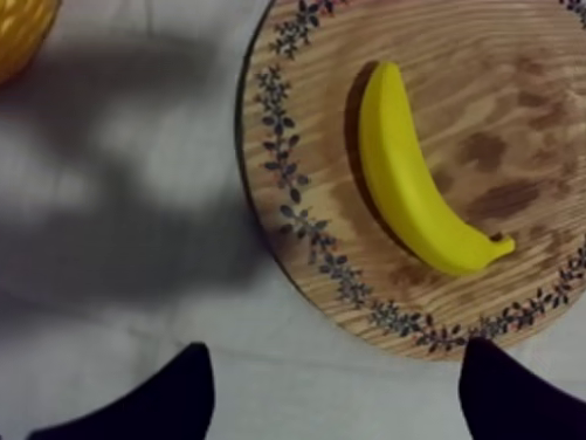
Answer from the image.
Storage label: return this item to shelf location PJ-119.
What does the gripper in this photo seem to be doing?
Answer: It seems to be picking up or putting down a banana, though it isn't holding it in this view.
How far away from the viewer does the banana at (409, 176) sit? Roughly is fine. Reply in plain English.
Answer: Looking through the camera, the banana at (409, 176) is about 26 cm away.
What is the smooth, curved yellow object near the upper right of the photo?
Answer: It is a banana, possibly a toy one.
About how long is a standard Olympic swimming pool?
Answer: A standard Olympic swimming pool is 50 metres long.
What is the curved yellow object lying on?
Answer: It is lying on a round wooden board or plate with a dark leafy pattern around its rim.
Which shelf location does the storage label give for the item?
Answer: Shelf location PJ-119.
